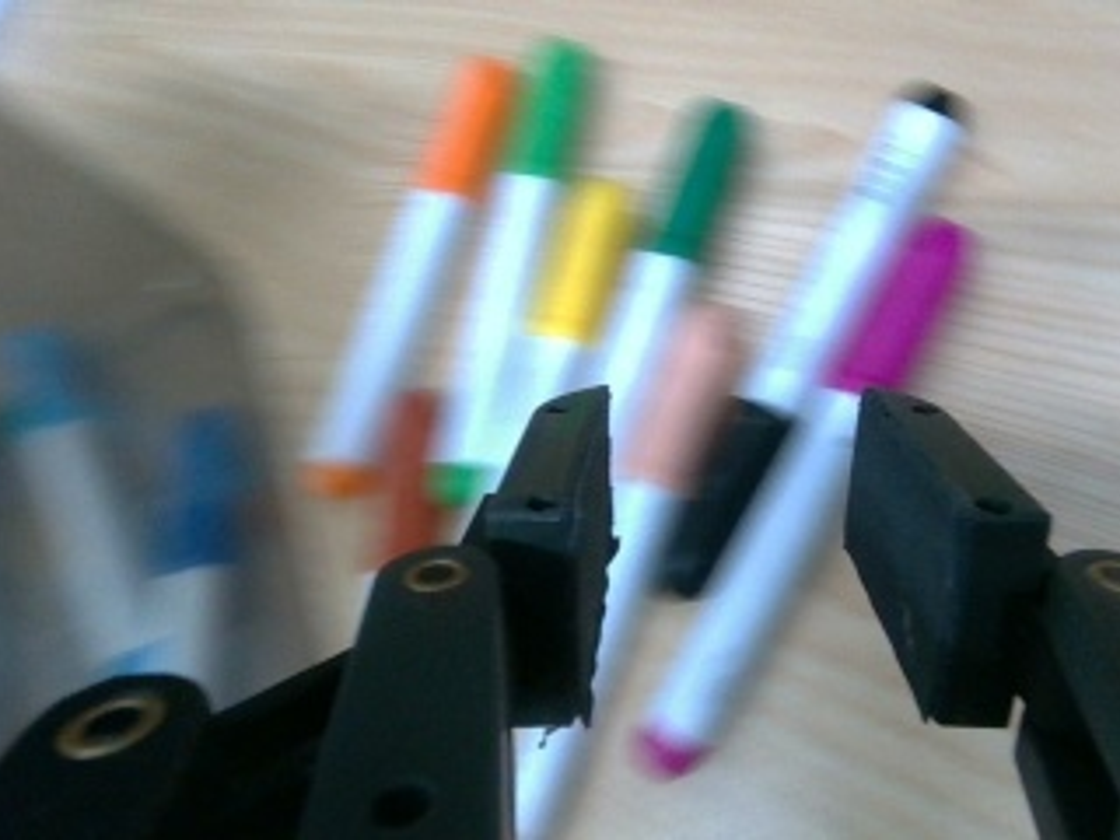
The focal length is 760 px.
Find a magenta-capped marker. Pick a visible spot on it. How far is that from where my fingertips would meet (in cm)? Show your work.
Where the fingertips would meet: at (716, 463), depth ≈ 11.2 cm
Magenta-capped marker: at (876, 362), depth ≈ 16.5 cm
Ahead = object depth - fingertip depth = 16.5 - 11.2 = 5.3 cm
Right of the fingertips ≈ 3.9 cm
Down from the fingertips ≈ -1.9 cm
Total distance = sqrt(ahead^2 + right^2 + down^2) = sqrt(5.3^2 + 3.9^2 + (-1.9)^2) = 6.8 cm
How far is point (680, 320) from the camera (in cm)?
18.4
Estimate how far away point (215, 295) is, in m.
0.249
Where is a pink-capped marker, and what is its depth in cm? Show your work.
Pixel: (796, 516)
Edges: (652, 769), (960, 227)
Size in pixels = sqrt((960 - 652)^2 + (769 - 227)^2) = 623 px
Real size ≈ 13.5 cm
Depth = focal length * real size / size in pixels = 760 * 13.5 / 623 = 16.5 cm
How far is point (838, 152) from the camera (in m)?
0.197
